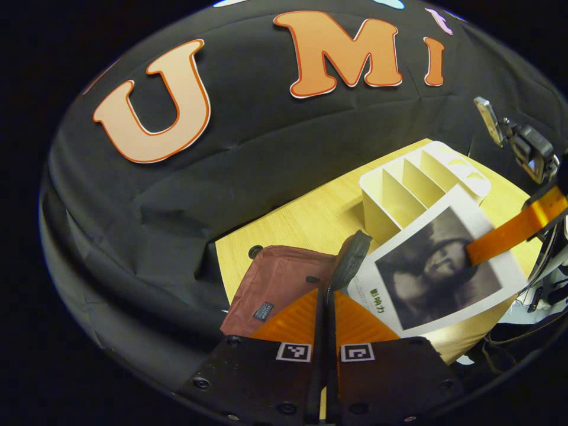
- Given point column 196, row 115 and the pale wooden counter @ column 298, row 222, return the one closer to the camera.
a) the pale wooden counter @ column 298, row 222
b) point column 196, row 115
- b)
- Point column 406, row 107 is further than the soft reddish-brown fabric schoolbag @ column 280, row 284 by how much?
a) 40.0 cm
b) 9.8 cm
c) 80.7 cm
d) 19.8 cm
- b)
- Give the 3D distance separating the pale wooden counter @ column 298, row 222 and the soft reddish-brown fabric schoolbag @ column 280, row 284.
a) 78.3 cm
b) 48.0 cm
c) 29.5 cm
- c)
